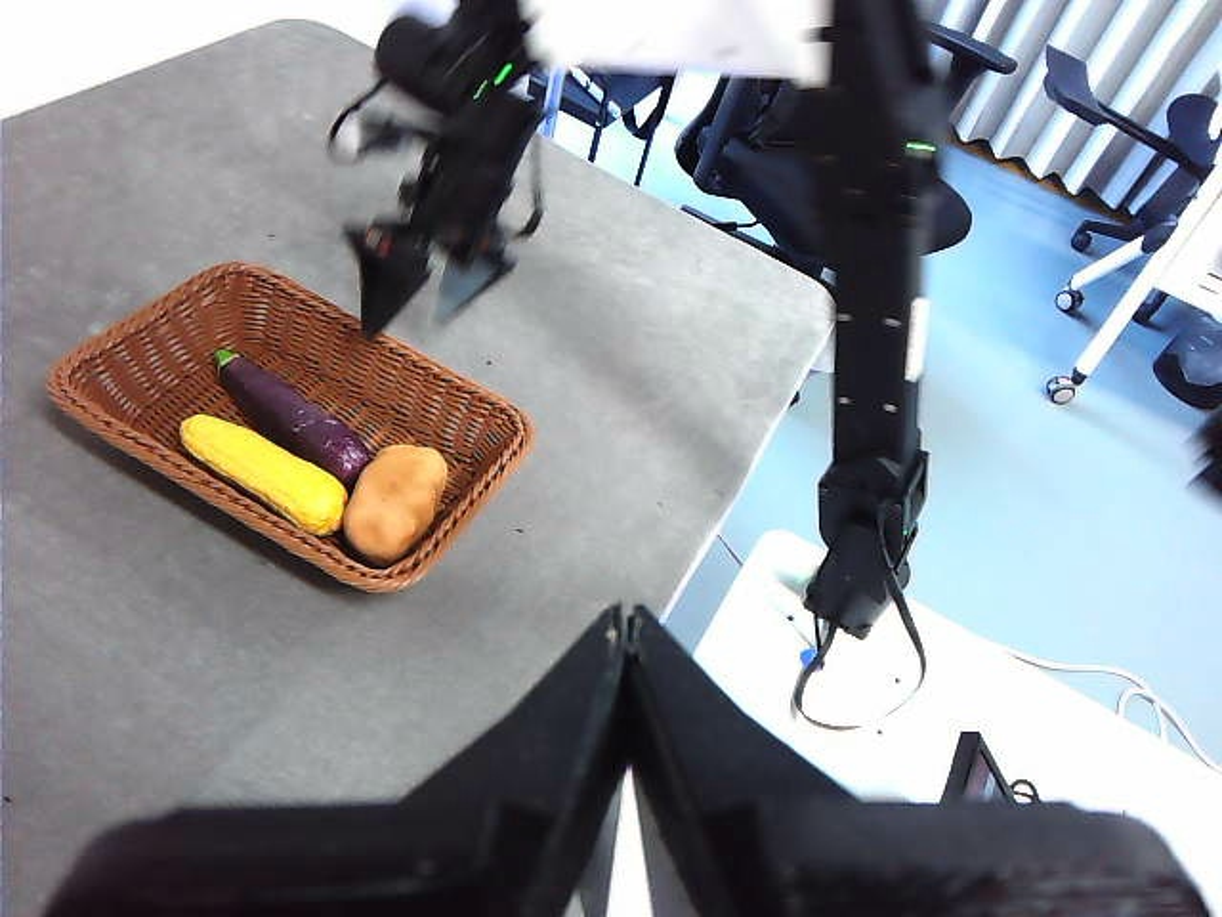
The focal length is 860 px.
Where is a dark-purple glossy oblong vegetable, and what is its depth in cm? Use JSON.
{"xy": [273, 405], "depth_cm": 63.4}
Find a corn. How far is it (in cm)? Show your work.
Pixel: (308, 495)
Edges: (249, 491), (277, 448)
Apparent size = sqrt((277 - 249)^2 + (491 - 448)^2) = 51 px
Actual size ≈ 3.4 cm
Depth = focal length * actual size / apparent size = 860 * 3.4 / 51 = 57.3 cm
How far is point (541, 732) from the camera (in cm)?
9.1
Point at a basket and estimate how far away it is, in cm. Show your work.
Pixel: (138, 377)
Edges: (127, 317), (470, 517)
Apparent size = sqrt((470 - 127)^2 + (517 - 317)^2) = 397 px
Actual size ≈ 27.7 cm
Depth = focal length * actual size / apparent size = 860 * 27.7 / 397 = 60.0 cm
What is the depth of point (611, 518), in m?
0.697
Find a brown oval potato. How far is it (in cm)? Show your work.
Pixel: (401, 486)
Edges: (358, 483), (430, 519)
Apparent size = sqrt((430 - 358)^2 + (519 - 483)^2) = 80 px
Actual size ≈ 5.4 cm
Depth = focal length * actual size / apparent size = 860 * 5.4 / 80 = 58.0 cm
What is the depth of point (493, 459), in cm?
65.4
